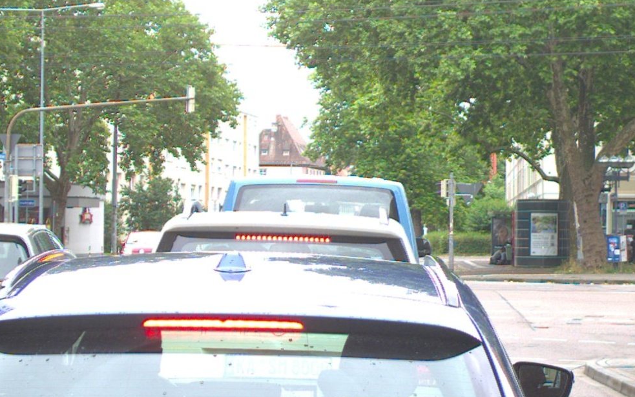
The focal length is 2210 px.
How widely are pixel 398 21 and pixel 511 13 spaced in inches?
145

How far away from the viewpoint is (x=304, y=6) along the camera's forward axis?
239 feet

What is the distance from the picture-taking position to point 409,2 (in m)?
71.6

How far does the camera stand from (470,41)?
226 feet

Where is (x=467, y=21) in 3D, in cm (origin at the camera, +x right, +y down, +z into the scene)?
(463, -544, 6849)

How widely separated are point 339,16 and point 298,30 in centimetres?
317

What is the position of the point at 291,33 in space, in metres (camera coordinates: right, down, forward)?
(-0.89, -5.47, 74.41)

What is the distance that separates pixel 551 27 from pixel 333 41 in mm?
7603

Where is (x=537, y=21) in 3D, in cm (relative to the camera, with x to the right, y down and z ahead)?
(687, -551, 6940)

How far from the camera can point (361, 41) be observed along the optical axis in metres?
74.2

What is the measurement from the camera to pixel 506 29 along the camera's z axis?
68.7 metres

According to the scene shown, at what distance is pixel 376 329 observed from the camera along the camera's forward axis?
15.4 feet

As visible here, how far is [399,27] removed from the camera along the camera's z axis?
231ft

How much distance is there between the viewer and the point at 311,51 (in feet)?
245

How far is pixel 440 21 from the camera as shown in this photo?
229ft
